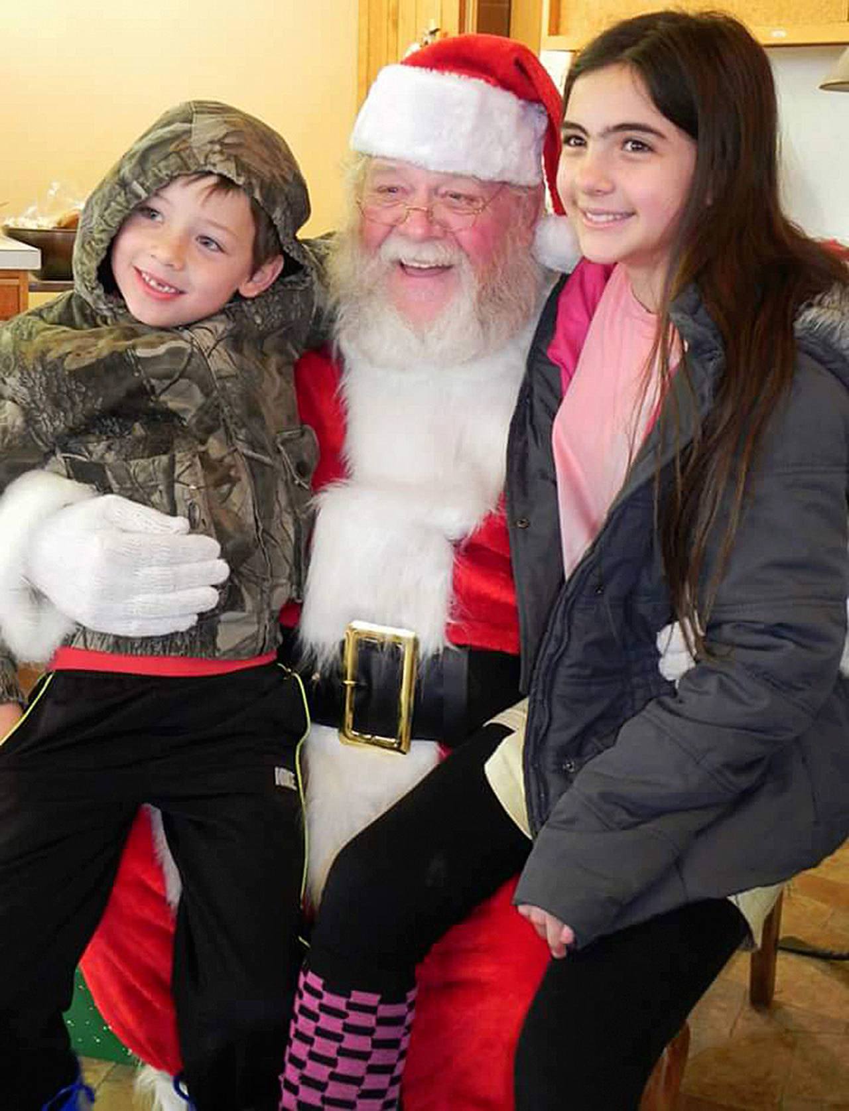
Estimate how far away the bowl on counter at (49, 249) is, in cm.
316.0
